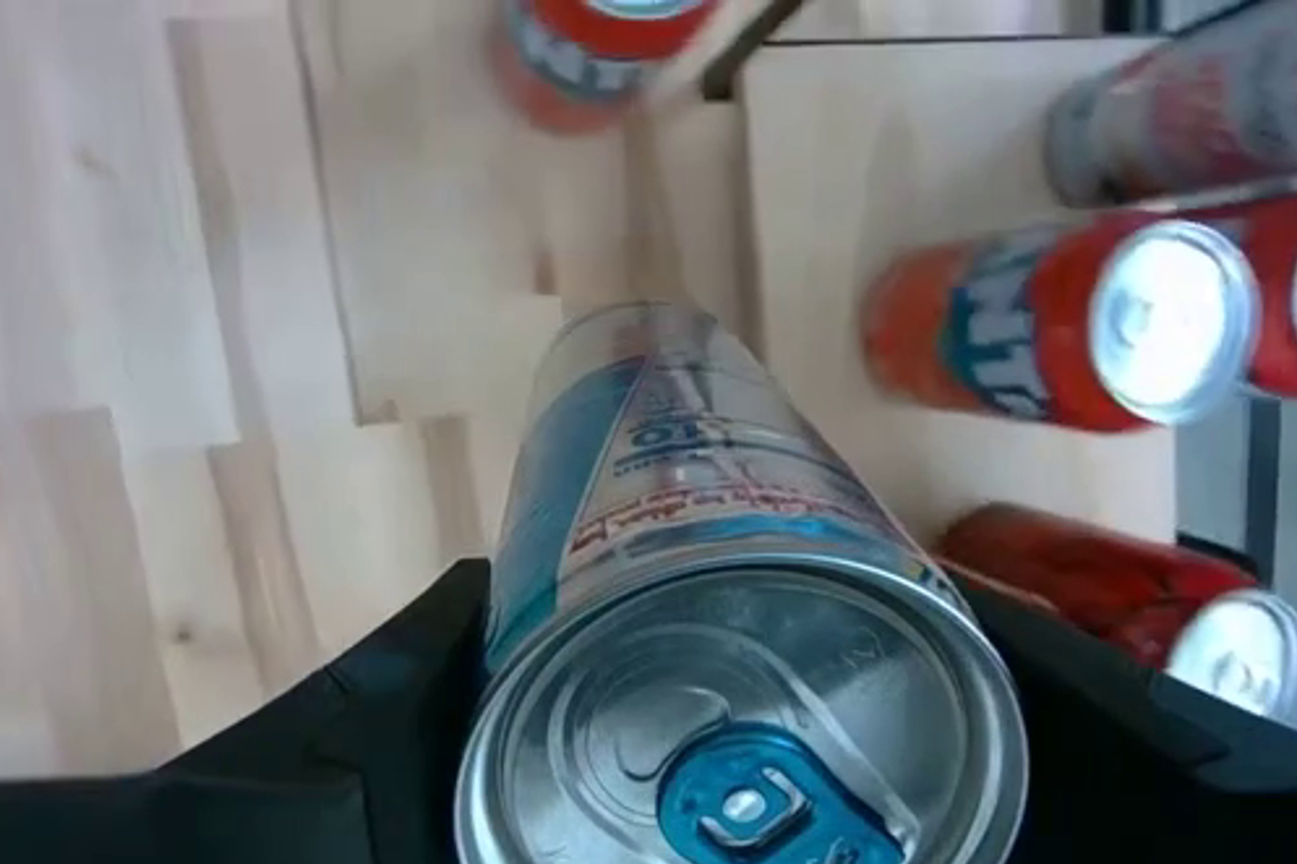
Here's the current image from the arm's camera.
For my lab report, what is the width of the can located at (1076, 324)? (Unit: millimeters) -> approx. 59 mm
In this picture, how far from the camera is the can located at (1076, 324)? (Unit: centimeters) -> approx. 22.9 cm
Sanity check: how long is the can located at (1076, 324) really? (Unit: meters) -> approx. 0.124 m
